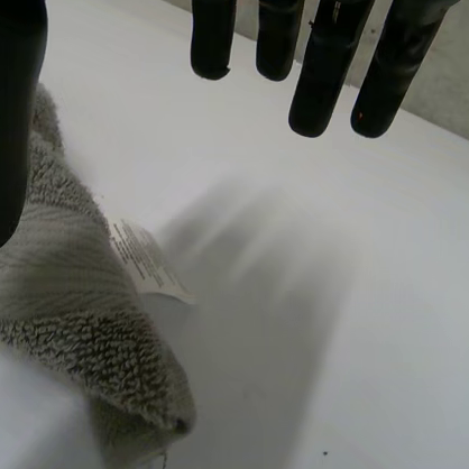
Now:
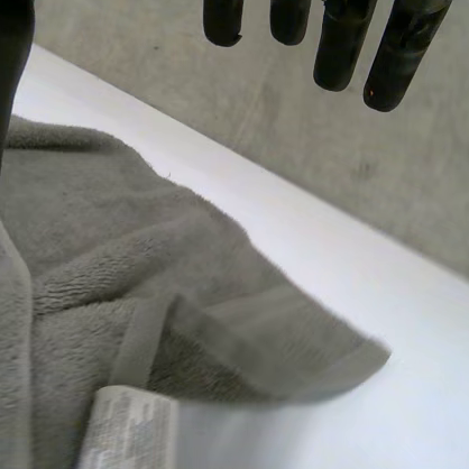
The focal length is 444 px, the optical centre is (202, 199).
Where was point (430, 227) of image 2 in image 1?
[441, 91]
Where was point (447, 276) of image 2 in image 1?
[458, 142]
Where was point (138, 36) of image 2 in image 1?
out of view
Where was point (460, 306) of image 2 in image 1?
out of view
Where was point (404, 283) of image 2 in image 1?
[414, 146]
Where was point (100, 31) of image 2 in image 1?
out of view
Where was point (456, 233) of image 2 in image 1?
out of view
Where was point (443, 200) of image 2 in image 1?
[456, 59]
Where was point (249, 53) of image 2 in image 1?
out of view
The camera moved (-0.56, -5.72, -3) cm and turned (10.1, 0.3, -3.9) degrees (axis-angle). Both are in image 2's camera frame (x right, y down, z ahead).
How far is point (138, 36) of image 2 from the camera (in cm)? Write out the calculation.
Match in image 1: out of view, so can't triangulate
Estimated depth ~ 80.6 cm
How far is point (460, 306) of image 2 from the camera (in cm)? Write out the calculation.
Match in image 1: out of view, so can't triangulate
Estimated depth ~ 53.1 cm
